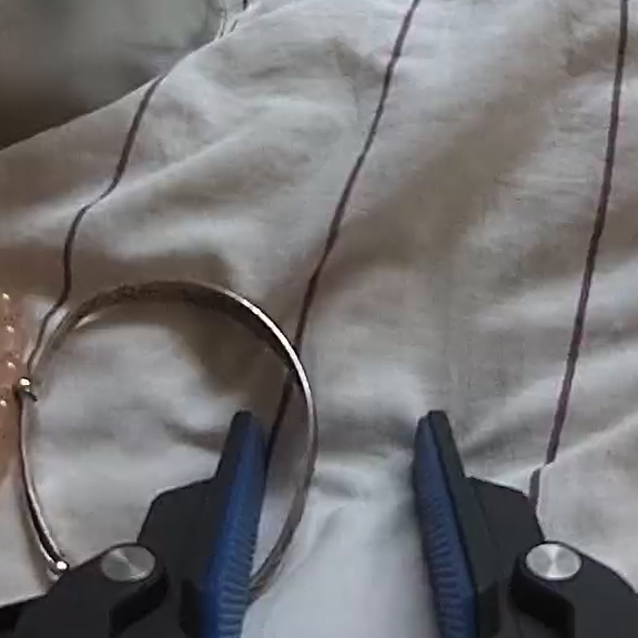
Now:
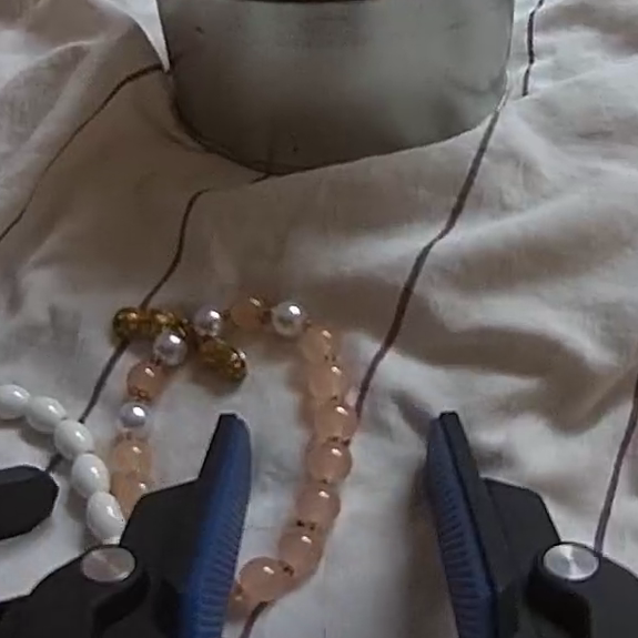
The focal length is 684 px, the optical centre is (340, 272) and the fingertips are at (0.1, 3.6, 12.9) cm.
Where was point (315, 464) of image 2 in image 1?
out of view
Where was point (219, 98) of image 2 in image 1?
out of view
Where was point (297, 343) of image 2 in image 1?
out of view
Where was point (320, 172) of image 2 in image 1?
[5, 151]
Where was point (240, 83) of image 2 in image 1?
out of view
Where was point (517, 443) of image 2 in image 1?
[163, 389]
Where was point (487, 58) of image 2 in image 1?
[172, 13]
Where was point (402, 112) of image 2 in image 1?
[86, 81]
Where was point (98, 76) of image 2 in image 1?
out of view
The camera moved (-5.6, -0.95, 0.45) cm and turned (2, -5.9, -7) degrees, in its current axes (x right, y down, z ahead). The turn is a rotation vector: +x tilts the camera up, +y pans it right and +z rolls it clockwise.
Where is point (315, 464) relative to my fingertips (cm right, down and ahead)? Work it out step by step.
In image 1: out of view, so can't triangulate
Estimated depth ~ 12.2 cm
Right of the camera = (x - centre x) * depth / focal length = (315 - 340) * 12.2 / 684 = -0.4 cm
Down from the camera = (y - centre y) * depth / focal length = (464 - 272) * 12.2 / 684 = 3.4 cm
From the fingertips = (right, down, depth) - fingertips = (-0.4, 3.4, 12.2) - (0.1, 3.6, 12.9) = (-0.5, -0.2, -0.7) cm
Is that point where the fingertips would close? yes
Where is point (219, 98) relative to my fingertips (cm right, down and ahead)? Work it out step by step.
In image 1: out of view, so can't triangulate
Estimated depth ~ 16.0 cm
Right of the camera = (x - centre x) * depth / focal length = (219 - 340) * 16.0 / 684 = -2.8 cm
Down from the camera = (y - centre y) * depth / focal length = (98 - 272) * 16.0 / 684 = -4.1 cm
From the fingertips = (right, down, depth) - fingertips = (-2.8, -4.1, 16.0) - (0.1, 3.6, 12.9) = (-2.9, -7.7, 3.1) cm
Is that point where the fingertips would close? no
